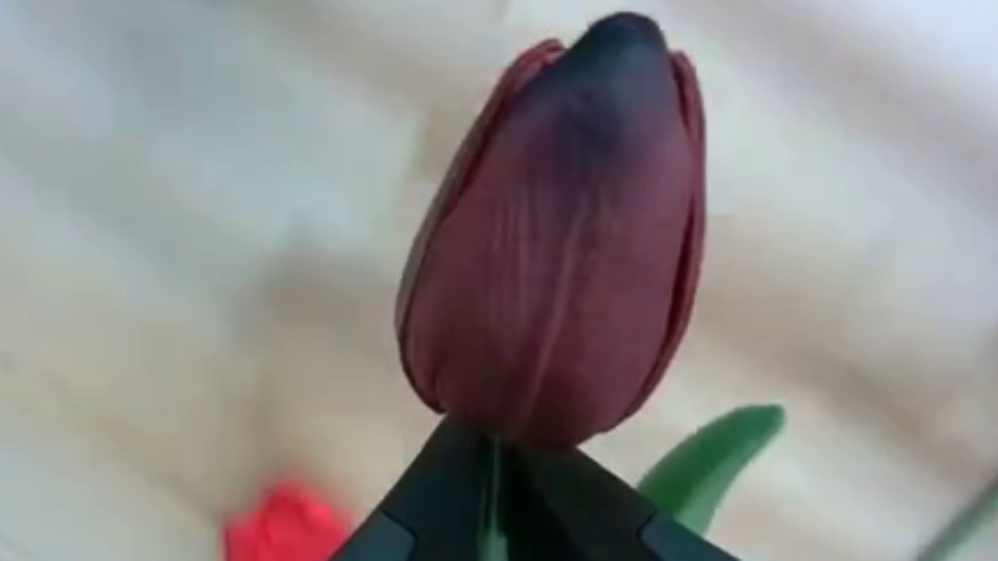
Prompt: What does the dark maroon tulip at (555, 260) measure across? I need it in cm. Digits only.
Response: 3.4

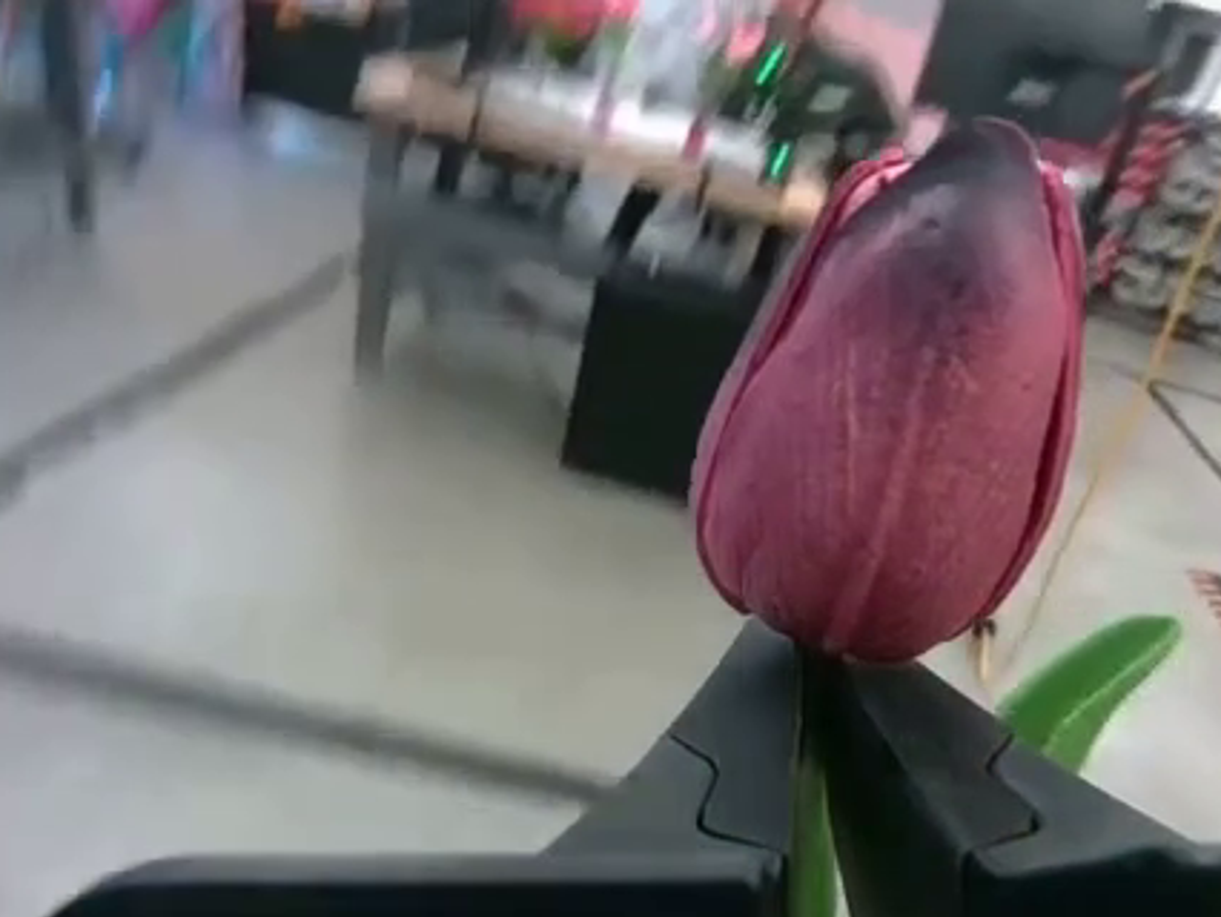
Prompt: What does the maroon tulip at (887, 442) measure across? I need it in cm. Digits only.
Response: 3.4

